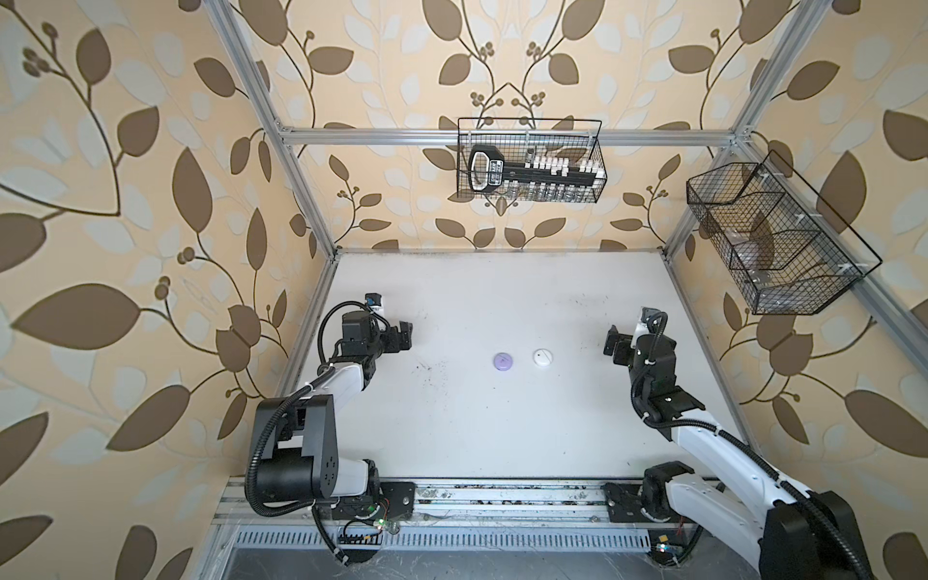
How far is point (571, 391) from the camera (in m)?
0.923
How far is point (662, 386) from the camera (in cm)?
64.4
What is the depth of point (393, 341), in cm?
83.8
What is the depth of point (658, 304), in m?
1.084
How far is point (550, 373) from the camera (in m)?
0.941
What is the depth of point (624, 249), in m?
1.258
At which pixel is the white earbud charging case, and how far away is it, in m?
(543, 357), 0.955 m
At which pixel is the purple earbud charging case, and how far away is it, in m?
(502, 361), 0.943 m
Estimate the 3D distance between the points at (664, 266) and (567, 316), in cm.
41.1
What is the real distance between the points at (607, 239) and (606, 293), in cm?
22.2
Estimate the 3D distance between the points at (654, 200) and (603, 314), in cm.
38.9
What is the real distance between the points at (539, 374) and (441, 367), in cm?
26.1
